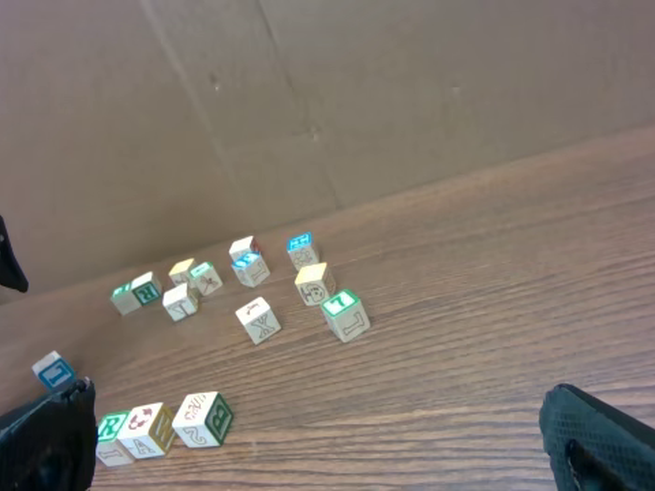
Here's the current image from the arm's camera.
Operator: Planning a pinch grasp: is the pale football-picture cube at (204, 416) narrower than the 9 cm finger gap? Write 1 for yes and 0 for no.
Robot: 1
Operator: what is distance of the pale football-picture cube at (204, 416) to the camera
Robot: 13.2 in
